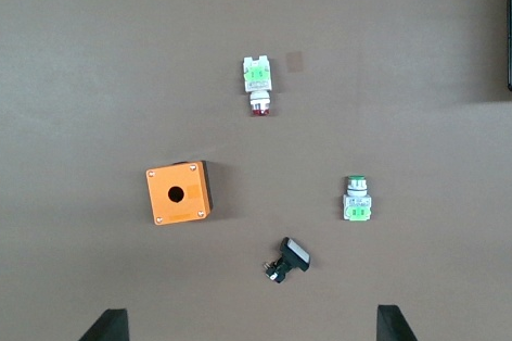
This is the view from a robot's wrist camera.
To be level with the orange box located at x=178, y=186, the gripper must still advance 40.4 centimetres.
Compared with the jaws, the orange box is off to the left.
